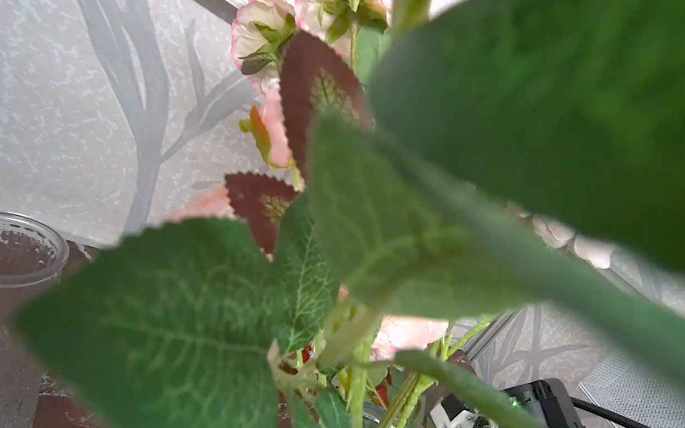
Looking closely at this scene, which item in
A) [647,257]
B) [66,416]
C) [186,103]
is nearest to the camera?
[647,257]

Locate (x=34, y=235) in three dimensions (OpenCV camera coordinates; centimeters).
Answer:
(-21.5, 1.6, 27.4)

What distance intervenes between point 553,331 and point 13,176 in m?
1.001

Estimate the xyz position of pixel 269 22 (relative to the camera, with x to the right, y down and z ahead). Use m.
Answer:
(-0.056, -0.140, 0.313)

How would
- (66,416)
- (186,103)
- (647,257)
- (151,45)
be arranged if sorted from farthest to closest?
1. (186,103)
2. (151,45)
3. (66,416)
4. (647,257)

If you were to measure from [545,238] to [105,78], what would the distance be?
1.909 feet

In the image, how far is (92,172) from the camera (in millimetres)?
555

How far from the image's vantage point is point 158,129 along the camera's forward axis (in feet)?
1.803

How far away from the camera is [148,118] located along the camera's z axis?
1.775 ft

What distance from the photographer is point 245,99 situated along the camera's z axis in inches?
22.00

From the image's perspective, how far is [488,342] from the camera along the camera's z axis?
0.915m

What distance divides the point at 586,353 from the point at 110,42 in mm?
947

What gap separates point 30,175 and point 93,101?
136mm

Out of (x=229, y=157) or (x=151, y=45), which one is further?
(x=229, y=157)

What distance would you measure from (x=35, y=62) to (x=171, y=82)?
14.6 cm

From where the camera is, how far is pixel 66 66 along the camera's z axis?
49.3 centimetres

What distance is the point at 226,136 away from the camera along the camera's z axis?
57.6 centimetres

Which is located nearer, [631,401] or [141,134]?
[141,134]

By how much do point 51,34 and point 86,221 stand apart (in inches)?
9.30

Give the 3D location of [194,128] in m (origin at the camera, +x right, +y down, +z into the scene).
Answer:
(-0.210, -0.112, 0.561)

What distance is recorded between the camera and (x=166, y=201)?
598 mm

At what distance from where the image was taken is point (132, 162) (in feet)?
1.843
